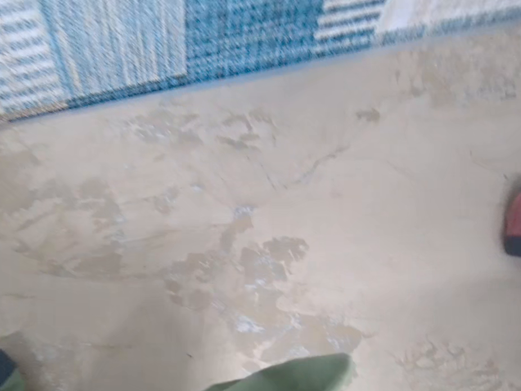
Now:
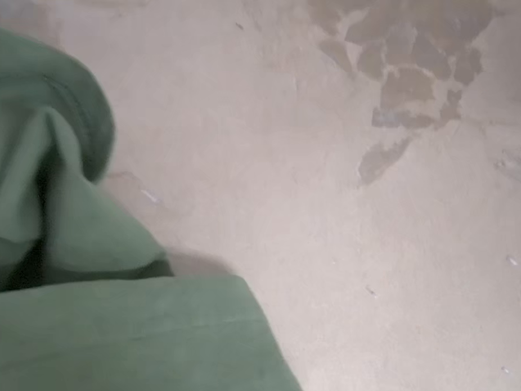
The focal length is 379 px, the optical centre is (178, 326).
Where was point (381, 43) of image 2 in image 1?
[284, 361]
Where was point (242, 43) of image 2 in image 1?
[192, 367]
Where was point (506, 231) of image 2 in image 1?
out of view
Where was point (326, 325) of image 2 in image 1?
out of view
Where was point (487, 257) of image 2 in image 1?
out of view
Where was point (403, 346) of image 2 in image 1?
out of view
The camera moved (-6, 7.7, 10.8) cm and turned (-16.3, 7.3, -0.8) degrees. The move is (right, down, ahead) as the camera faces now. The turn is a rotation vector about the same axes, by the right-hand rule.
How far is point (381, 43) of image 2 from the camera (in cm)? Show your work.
Same point in image 1: (284, 361)
Lens distortion: small, but non-square pixels can throw off triangulation
Depth by eye ≈ 19.6 cm
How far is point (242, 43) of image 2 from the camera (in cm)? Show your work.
Same point in image 1: (192, 367)
Lens distortion: small, but non-square pixels can throw off triangulation
Depth by eye ≈ 19.0 cm
